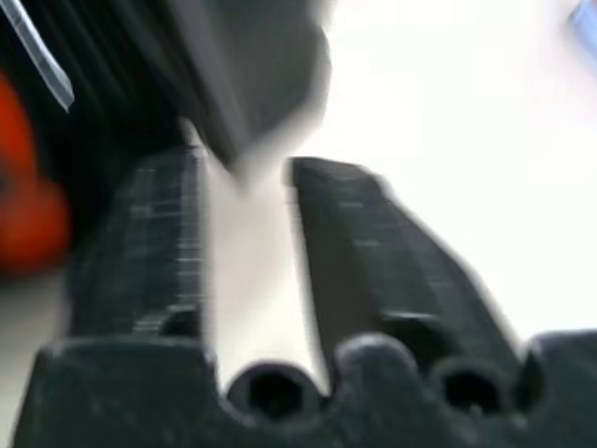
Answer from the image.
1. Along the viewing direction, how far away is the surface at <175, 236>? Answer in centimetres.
8.5 cm
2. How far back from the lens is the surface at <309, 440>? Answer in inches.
2.3 in
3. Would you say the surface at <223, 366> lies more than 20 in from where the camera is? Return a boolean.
false
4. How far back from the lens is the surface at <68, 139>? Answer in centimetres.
15.0 cm
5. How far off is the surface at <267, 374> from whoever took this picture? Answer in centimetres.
7.0 cm
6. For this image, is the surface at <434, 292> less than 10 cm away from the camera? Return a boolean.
true
